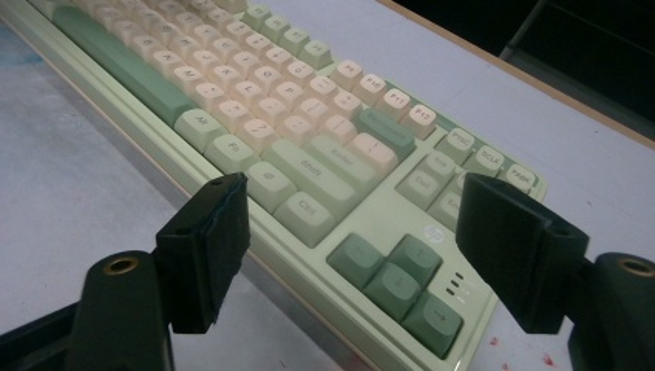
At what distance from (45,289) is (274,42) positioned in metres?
0.191

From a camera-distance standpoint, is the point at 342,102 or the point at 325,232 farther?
the point at 342,102

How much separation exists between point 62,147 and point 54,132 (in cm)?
1.3

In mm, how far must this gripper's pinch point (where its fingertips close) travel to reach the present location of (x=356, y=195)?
46

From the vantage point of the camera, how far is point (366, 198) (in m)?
0.164

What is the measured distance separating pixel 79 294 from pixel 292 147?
0.348ft

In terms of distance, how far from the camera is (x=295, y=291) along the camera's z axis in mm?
141

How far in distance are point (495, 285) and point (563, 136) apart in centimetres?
30.5

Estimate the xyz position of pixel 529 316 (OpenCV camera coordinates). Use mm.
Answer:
(45, 29, 74)

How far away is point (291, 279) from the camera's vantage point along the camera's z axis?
13.9 cm

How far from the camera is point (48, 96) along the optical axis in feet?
0.620

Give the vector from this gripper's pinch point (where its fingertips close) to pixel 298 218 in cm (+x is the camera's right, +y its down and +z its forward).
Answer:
(-2.1, 0.8, 3.0)

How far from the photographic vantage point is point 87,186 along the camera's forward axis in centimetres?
15.8

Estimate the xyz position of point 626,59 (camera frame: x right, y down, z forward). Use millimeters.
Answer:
(1122, -471, 1251)

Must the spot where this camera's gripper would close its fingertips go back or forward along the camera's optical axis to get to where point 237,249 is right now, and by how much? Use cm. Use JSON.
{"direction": "back", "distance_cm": 2.3}

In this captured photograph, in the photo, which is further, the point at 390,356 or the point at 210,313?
the point at 390,356

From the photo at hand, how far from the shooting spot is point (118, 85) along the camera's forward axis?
17.8 centimetres

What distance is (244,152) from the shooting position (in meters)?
0.158

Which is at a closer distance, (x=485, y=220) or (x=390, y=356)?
(x=485, y=220)

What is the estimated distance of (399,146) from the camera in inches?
7.24

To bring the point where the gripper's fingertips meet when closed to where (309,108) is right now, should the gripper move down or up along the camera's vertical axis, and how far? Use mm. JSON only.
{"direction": "up", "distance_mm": 50}

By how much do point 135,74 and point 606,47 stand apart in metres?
1.660

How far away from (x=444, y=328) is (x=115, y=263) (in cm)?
11.0

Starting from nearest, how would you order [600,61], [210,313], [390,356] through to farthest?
1. [210,313]
2. [390,356]
3. [600,61]

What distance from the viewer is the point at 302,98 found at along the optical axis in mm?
197

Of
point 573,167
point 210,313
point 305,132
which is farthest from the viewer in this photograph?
point 573,167

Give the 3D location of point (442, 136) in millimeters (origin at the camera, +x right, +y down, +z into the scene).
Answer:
(72, -30, 208)
